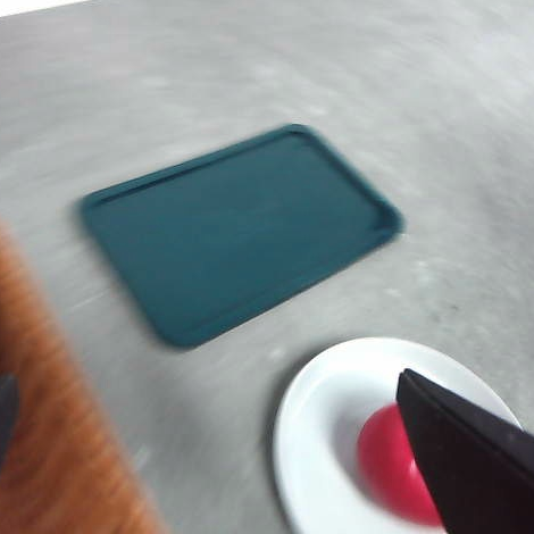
| remaining stroke from the gripper tips to the tomato @ column 394, row 480 | 133 millimetres. |
| the tomato @ column 394, row 480 up/down offset (gripper frame) | 154 millimetres down. |
| the tomato @ column 394, row 480 side relative to gripper (left/right) | Right. |
| tool tip to the basket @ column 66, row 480 | 217 millimetres. |
